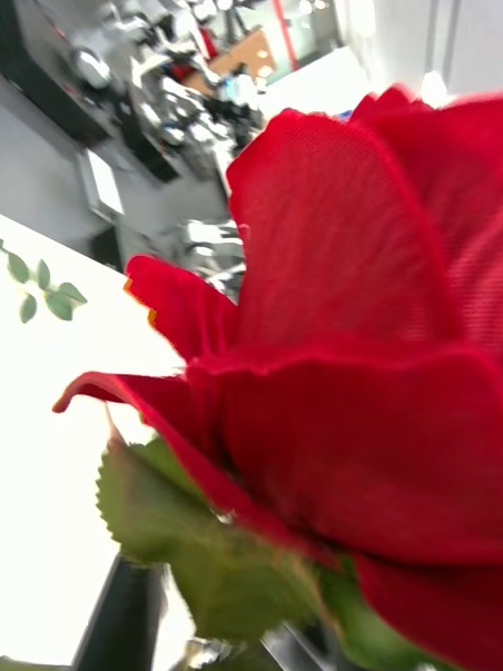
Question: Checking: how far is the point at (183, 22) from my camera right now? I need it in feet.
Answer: About 7.7 ft

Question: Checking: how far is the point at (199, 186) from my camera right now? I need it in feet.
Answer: About 17.5 ft

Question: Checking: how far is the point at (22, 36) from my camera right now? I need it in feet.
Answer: About 6.9 ft

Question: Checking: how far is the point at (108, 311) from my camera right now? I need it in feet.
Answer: About 2.2 ft

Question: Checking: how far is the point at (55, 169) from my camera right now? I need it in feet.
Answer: About 7.5 ft

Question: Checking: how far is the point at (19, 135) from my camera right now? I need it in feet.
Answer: About 6.9 ft

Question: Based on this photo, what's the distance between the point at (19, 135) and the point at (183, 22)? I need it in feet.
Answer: About 3.5 ft

